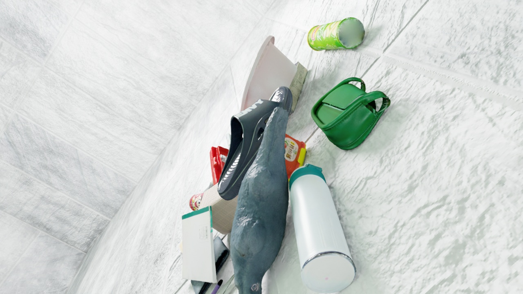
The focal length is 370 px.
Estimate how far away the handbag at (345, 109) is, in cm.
66.6
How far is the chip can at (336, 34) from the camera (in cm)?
96.4
